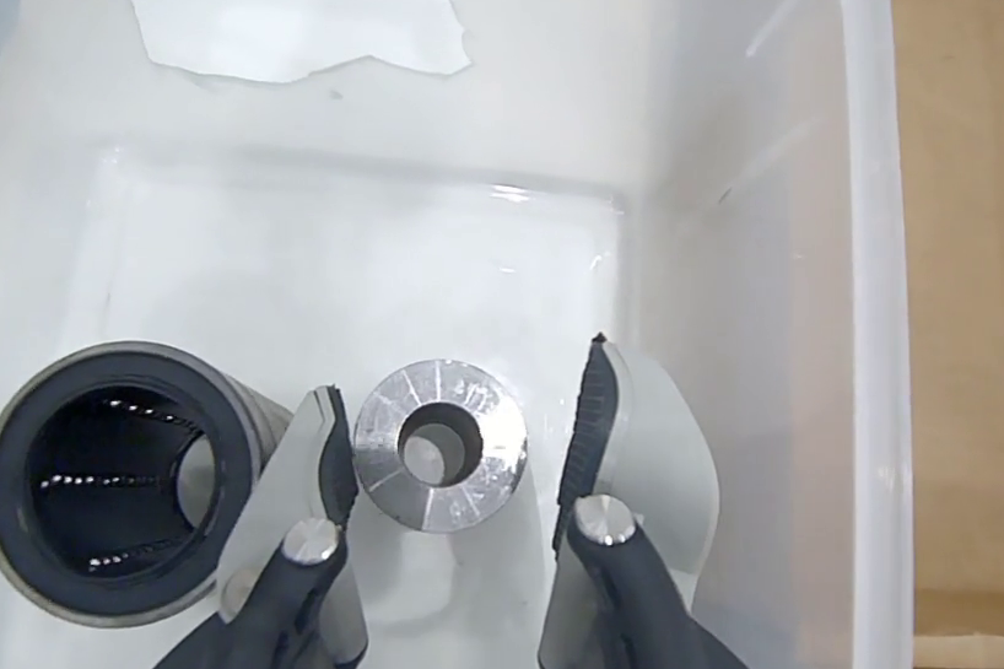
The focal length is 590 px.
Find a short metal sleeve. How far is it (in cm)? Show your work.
Pixel: (484, 460)
Endpoints: (378, 507), (502, 383)
Span in the image = sqrt((502 - 378)**2 + (507 - 383)**2) = 175 px
Physical span ~ 3.8 cm
Depth = focal length * physical span / span in the image = 590 * 3.8 / 175 = 12.8 cm
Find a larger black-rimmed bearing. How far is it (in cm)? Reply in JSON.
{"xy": [106, 492], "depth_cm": 12.5}
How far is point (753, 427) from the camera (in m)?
0.119
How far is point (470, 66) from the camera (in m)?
0.144
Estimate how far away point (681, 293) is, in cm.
16.2
